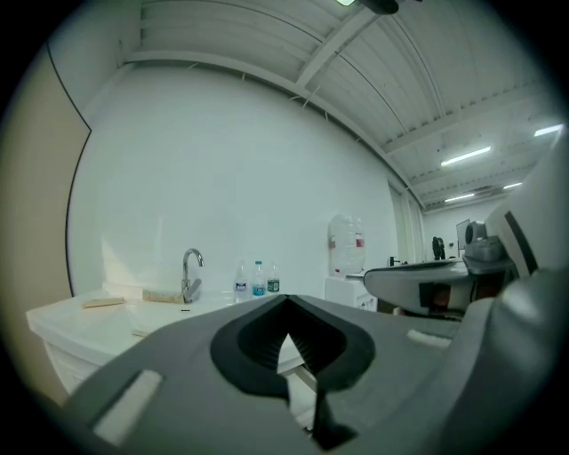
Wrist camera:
how much deeper in the frame is point <337, 237> than point <236, 154>
Roughly is fine. Answer in a sentence.
Point <337, 237> sits deeper in the scene than point <236, 154>, by 0.19 meters.
How far is point <182, 197> from where the picture was taken? Roughly is fine. Answer in a sentence.
Point <182, 197> is at a depth of 0.62 meters.
quick check: the faucet or point <315, 116> closer to cam? Answer in a sentence. Answer "None" if you can't see it.
Comparing the faucet and point <315, 116>, the smaller distance from the camera belongs to the faucet.
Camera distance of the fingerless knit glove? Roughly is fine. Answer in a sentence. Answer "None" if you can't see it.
None
